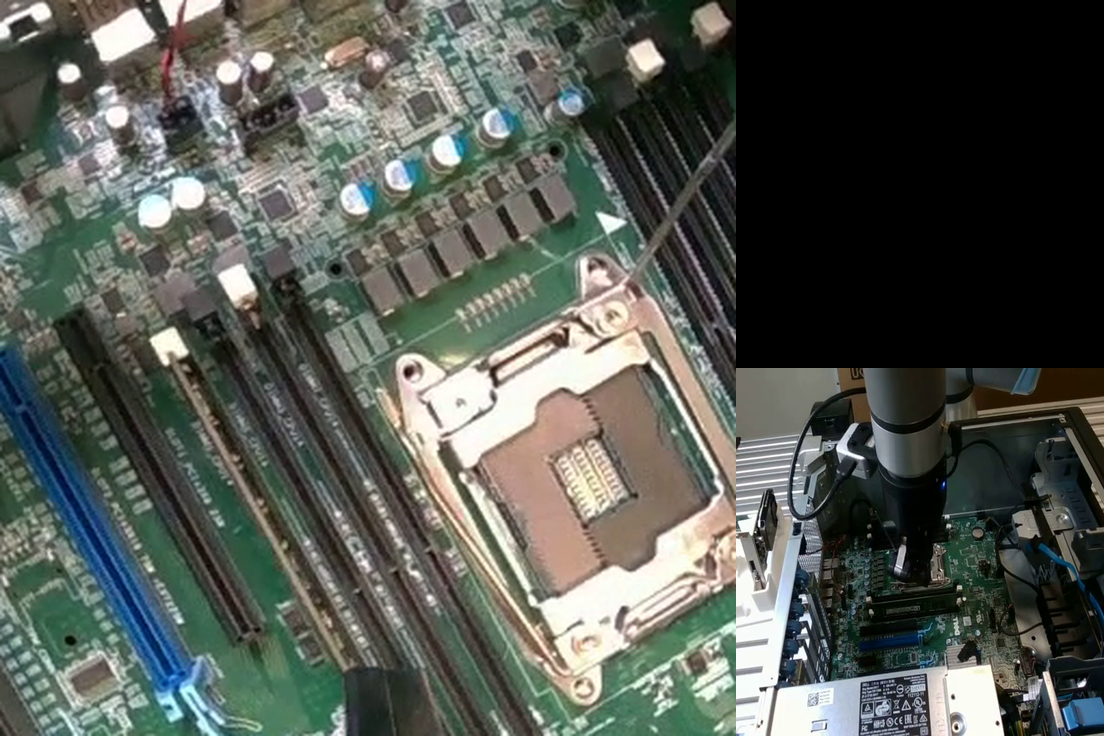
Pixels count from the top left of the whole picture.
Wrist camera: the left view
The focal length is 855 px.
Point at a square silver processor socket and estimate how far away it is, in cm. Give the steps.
Location: (585, 481)
Opposite edges: (514, 341), (667, 625)
Size in pixels = √((667 − 514)² + (625 − 341)²) = 323 px
True size ≈ 8.5 cm
Distance from the camera = focal length × true size ÷ size in pixels = 855 × 8.5 ÷ 323 = 22.5 cm
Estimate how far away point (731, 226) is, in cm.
22.6
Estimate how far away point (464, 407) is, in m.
0.22
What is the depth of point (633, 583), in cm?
22.2
